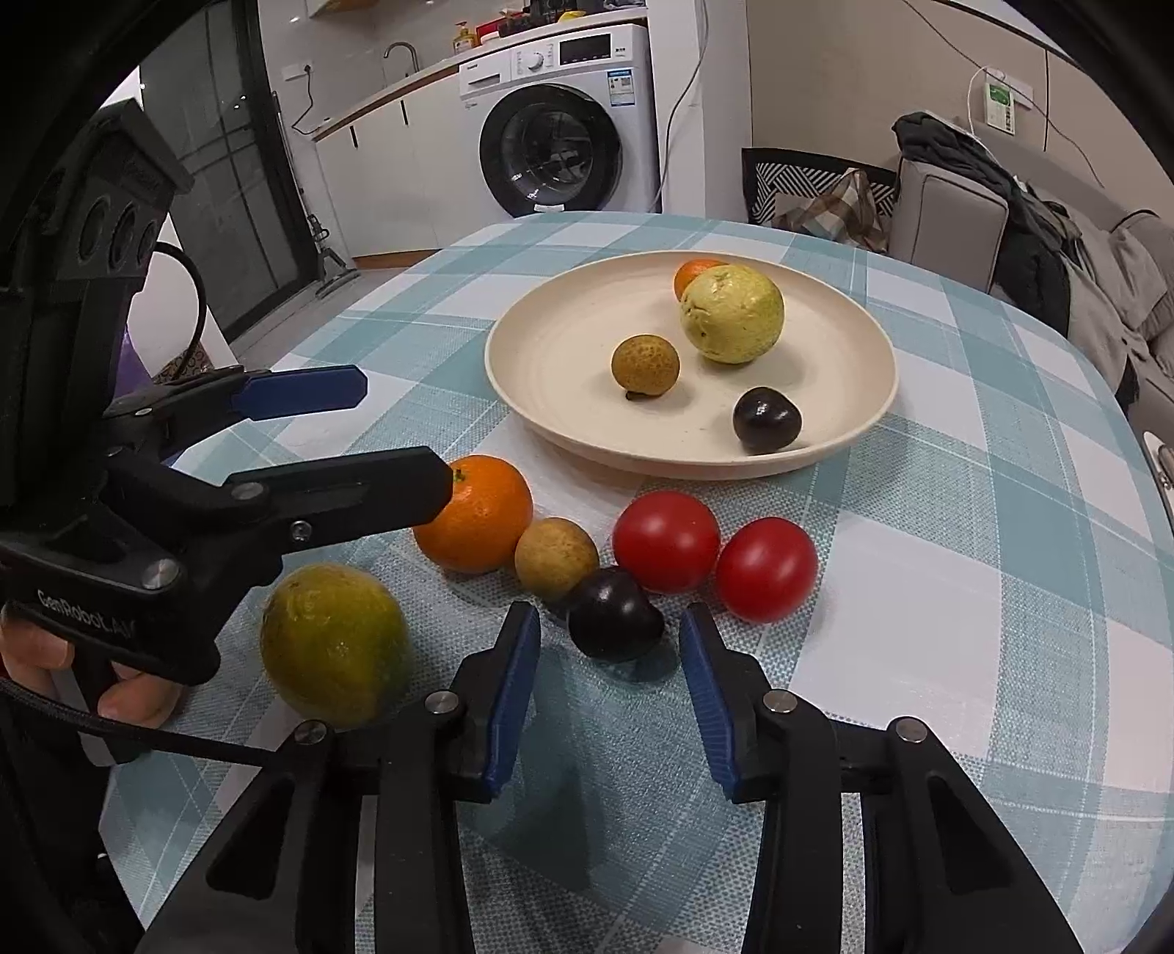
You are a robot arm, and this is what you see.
Prompt: From the camera, how far is the longan?
Response: 12.6 cm

Prompt: Would a 1 cm slot accommodate the loose dark plum widthwise?
Response: no

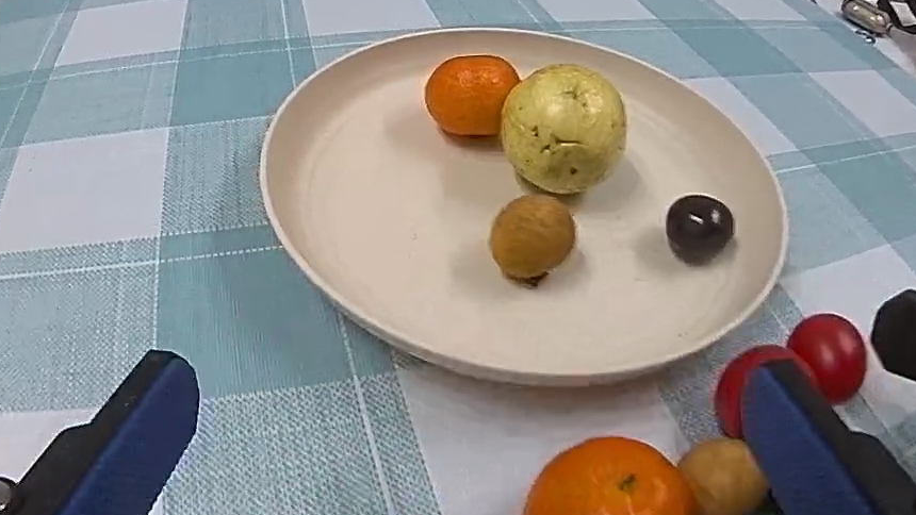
Prompt: From the camera, how far is the brown longan?
Response: 20.7 cm

